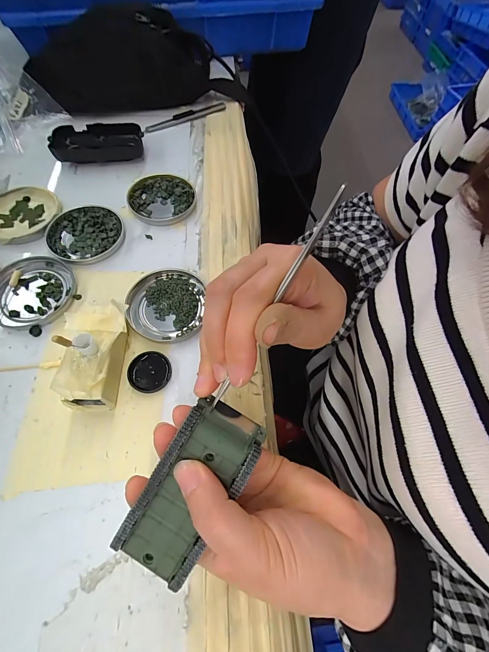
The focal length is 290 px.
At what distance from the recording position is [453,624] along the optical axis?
0.515 feet

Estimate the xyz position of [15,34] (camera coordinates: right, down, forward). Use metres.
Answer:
(-0.325, -0.413, 0.404)

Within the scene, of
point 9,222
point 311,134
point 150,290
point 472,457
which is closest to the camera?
point 472,457

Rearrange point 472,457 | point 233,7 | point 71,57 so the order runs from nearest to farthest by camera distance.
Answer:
point 472,457 → point 71,57 → point 233,7

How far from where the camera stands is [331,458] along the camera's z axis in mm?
316

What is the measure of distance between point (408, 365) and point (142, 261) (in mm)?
263

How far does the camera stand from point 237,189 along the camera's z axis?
1.170 feet

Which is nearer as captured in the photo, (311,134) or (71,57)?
(71,57)

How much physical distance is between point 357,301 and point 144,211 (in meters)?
0.262

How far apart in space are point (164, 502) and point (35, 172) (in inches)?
17.03

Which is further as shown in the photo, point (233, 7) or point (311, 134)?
point (311, 134)

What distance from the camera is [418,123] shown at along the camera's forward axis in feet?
5.996

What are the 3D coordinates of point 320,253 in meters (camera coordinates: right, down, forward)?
(0.062, -0.059, 0.237)

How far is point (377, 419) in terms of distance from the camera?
206 millimetres

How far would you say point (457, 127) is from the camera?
0.205m

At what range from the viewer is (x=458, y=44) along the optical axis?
6.026 feet

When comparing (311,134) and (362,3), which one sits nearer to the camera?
(362,3)

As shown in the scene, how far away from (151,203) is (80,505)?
12.18 inches

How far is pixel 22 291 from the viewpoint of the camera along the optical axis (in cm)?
28.6

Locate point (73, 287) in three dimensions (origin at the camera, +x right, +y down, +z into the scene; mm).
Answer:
(-171, -38, 288)

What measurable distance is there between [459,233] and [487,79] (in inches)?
4.14

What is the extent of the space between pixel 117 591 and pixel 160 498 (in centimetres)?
9.5

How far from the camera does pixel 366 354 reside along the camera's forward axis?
22.2cm
